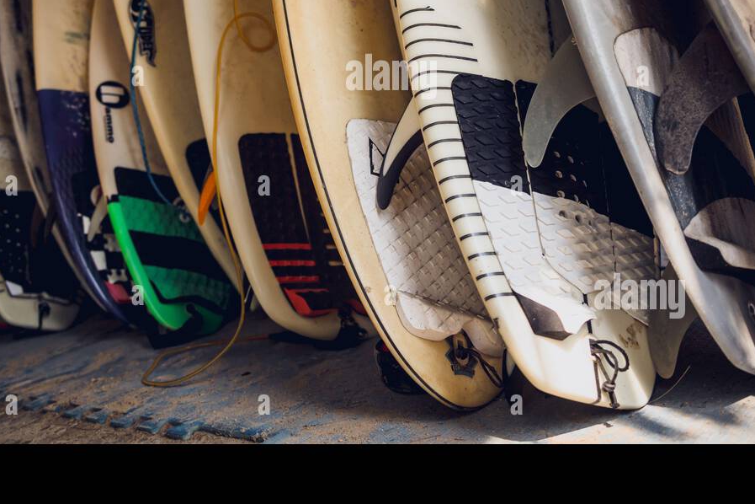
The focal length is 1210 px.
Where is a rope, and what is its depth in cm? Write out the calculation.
Location: (603, 365)
Endpoints: (605, 340), (614, 407)
Apparent size = sqrt((614 - 605)^2 + (407 - 340)^2) = 68 px
True size ≈ 8.3 cm
Distance from the camera = focal length * true size / apparent size = 1210 * 8.3 / 68 = 147.7 cm
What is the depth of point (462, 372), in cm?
158.8
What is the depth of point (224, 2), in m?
1.946
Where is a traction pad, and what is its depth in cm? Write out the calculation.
Location: (417, 244)
Endpoints: (357, 119), (490, 356)
Apparent size = sqrt((490 - 357)^2 + (356 - 119)^2) = 272 px
True size ≈ 36.6 cm
Distance from the camera = focal length * true size / apparent size = 1210 * 36.6 / 272 = 162.8 cm
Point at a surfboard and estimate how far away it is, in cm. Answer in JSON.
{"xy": [245, 70], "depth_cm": 194.3}
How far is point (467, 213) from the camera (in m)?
1.466
